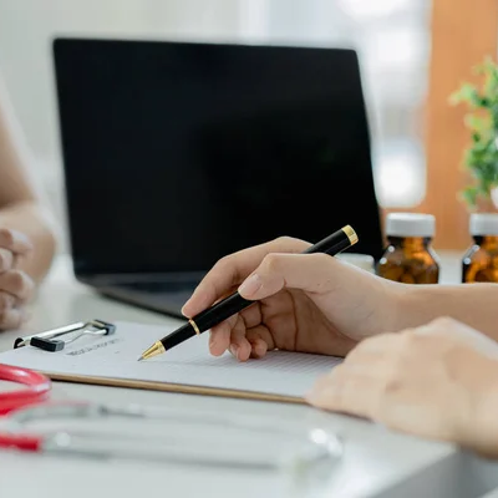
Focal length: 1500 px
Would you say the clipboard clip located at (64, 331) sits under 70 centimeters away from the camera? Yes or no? no
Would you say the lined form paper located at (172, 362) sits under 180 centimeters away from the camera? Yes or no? yes
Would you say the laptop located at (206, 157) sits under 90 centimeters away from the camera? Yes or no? no
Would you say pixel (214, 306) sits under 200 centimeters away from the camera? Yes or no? yes
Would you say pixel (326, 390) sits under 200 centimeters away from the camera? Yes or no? yes
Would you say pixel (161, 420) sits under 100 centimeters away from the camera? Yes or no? yes
